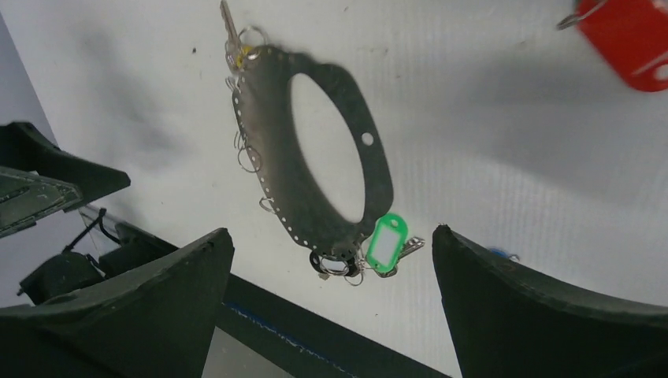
**Please report the offset of the green tag from the fingertips as a signed x, y, z triple in cm along the camera axes x right, y down, z forward.**
(4.1, 1.1, 8.9)

**In cm, what is the displacement from the camera's optical center to the red-tagged key? Use the axes x right, y down, z forward.**
(10.8, -6.2, 12.6)

